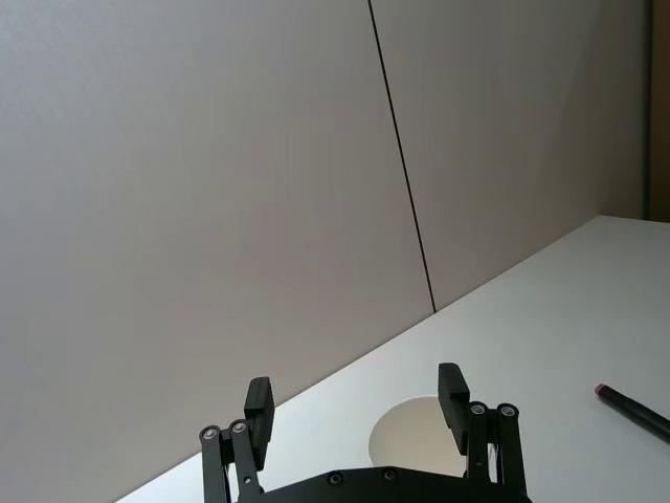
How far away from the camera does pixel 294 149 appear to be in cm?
51.2

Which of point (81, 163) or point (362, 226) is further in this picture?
point (362, 226)

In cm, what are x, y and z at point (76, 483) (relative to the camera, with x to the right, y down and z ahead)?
(-30.0, 26.8, 47.5)

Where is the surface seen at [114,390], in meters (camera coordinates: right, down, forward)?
(-0.255, 0.159, 0.474)

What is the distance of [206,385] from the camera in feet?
1.737

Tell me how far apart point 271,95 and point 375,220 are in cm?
22.4

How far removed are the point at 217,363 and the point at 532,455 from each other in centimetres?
37.5

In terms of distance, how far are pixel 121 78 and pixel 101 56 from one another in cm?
2.5

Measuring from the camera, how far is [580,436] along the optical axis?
0.424 metres

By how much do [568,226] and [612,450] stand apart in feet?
1.728

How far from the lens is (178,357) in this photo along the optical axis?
1.650 ft

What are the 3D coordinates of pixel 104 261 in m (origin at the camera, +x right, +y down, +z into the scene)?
(-0.245, 0.009, 0.437)

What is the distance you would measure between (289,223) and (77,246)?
0.237 meters

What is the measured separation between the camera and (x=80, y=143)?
40.2 cm

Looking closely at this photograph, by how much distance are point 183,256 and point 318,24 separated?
31.6cm

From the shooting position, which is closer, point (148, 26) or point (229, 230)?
point (148, 26)

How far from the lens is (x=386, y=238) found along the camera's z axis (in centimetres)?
61.7

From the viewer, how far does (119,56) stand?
1.311 feet

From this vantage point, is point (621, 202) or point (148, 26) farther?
point (621, 202)

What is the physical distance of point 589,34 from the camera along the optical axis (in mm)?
717

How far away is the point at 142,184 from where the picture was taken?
43.8 cm

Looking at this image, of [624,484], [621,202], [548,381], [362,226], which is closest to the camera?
[624,484]

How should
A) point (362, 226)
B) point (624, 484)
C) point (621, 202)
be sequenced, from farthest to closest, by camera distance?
point (621, 202) → point (362, 226) → point (624, 484)
